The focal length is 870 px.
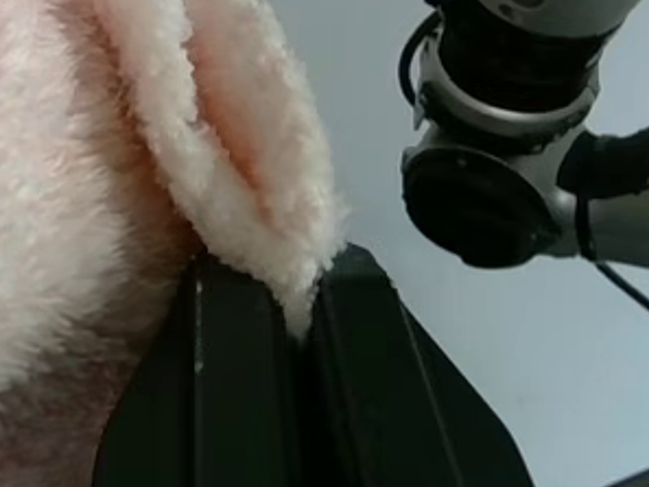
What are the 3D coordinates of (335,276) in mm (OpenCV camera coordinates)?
(1, 3, 78)

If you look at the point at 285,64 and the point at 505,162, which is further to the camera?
the point at 505,162

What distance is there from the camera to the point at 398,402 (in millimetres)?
71

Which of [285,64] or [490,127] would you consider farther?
[490,127]

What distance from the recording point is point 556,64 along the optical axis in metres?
0.32

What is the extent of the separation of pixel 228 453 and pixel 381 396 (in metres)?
0.01

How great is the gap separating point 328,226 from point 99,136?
23 millimetres

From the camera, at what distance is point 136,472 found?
0.212 feet

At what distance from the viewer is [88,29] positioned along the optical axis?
0.256 ft

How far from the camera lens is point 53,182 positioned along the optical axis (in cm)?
7.6

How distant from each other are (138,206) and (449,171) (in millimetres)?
287

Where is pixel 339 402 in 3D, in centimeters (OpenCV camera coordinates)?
(0.1, 1.3, 7.0)

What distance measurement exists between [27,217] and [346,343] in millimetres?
30

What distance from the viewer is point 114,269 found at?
81mm

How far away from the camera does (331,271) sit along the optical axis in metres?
0.08

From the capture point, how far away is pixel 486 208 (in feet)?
1.19

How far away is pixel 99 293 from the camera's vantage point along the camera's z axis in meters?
0.08

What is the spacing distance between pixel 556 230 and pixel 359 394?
30.5 centimetres

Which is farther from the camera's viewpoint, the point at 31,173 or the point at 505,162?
the point at 505,162

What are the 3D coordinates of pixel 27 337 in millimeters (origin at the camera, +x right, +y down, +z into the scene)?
(-27, 9, 77)
